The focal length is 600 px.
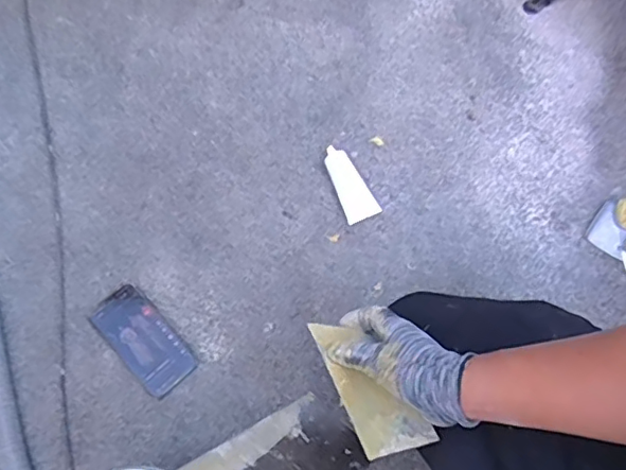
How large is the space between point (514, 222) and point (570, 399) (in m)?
0.516

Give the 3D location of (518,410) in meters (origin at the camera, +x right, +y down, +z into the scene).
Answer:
(0.158, 0.134, 0.457)

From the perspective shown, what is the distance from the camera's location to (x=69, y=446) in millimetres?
812

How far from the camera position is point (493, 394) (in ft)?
1.521

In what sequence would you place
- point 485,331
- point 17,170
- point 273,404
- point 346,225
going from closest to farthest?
1. point 485,331
2. point 273,404
3. point 346,225
4. point 17,170

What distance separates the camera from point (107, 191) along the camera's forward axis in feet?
3.184

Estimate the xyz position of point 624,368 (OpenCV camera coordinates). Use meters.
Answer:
(0.205, 0.088, 0.387)

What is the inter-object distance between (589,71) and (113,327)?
0.882m

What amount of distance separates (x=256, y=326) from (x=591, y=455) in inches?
19.22

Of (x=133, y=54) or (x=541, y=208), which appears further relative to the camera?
(x=133, y=54)

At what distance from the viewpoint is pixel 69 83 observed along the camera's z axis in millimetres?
1074

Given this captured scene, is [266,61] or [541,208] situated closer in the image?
[541,208]

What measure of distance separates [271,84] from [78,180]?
0.355 m

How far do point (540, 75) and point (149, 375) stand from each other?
0.800 meters

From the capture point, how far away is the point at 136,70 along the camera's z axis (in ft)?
3.509

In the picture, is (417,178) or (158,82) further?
(158,82)

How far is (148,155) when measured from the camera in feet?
3.252

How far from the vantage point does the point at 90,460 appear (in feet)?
2.646

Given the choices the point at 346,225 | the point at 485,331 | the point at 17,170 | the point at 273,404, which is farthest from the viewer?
the point at 17,170

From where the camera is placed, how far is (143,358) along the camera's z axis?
842 millimetres

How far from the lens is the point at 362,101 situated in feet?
3.329

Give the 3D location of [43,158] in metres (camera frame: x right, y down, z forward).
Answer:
(-0.442, -0.126, 1.011)

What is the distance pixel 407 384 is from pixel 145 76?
30.84 inches
